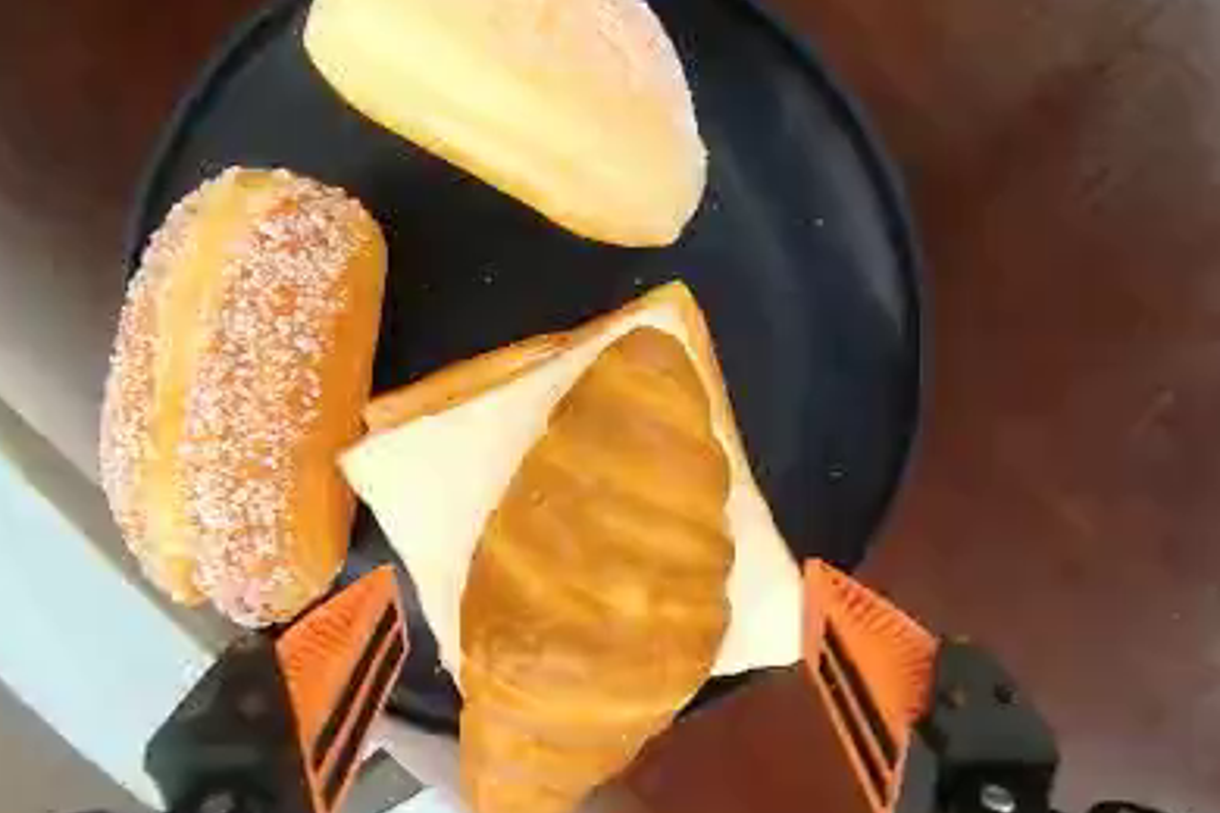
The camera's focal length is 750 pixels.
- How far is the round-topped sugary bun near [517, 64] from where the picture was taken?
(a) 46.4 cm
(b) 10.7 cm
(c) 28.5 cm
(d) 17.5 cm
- d
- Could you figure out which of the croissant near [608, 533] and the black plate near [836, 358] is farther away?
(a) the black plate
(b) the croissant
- a
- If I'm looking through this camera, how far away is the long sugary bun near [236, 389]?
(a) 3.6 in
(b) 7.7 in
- b
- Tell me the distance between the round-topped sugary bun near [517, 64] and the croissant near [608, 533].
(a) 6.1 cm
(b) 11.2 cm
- b
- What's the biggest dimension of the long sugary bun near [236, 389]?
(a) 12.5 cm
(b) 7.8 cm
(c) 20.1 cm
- a
